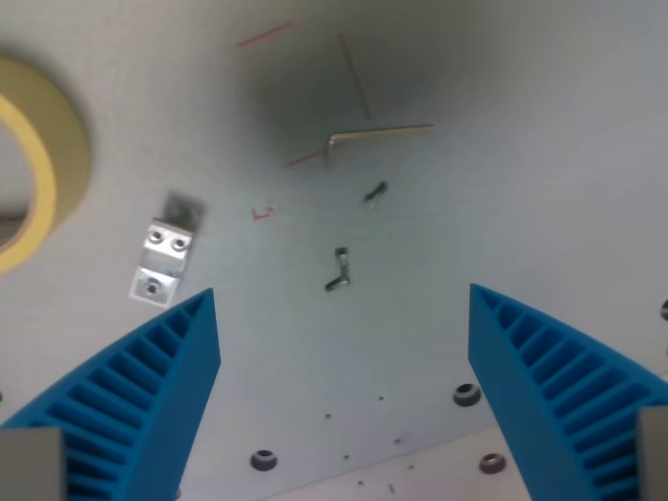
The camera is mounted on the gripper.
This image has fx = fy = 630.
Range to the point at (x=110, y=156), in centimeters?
33.4
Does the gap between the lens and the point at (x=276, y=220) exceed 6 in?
Yes.
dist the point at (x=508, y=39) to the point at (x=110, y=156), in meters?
0.213
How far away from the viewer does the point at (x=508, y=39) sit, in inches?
12.5
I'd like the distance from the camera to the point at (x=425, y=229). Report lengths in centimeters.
36.0
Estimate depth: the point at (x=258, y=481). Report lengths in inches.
17.0
